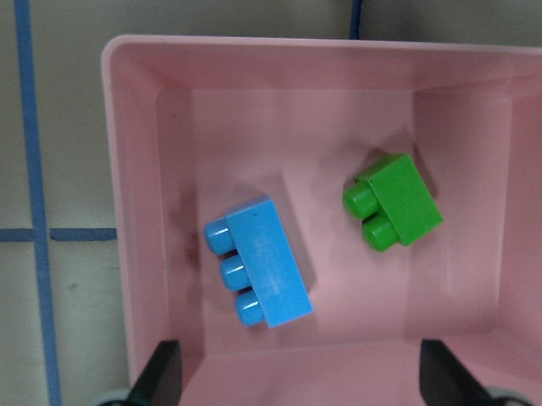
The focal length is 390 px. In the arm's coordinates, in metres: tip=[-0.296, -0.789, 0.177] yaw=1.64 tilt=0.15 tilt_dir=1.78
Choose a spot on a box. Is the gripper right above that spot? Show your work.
Box: at (221, 122)
Going straight down, the gripper lands at: (264, 265)
Error right in the image ≈ -0.030 m
Error up in the image ≈ 0.108 m
Image right, in the arm's axes = (cos(yaw), sin(yaw)) = (cos(1.64), sin(1.64)) = (-0.069, 0.998)
Image up, in the arm's axes = (-sin(yaw), cos(yaw)) = (-0.998, -0.069)
Move = error right * image right + error up * image up = -0.030 * (-0.069, 0.998) + 0.108 * (-0.998, -0.069) = (-0.106, -0.037) m
Target = tip + move = (-0.296, -0.789) + (-0.106, -0.037) = (-0.402, -0.826) m
Length of the move = sqrt((-0.106)^2 + (-0.037)^2) = 0.112 m
Lined up (within 0.02 m)? 0.112 >= 0.02, so no
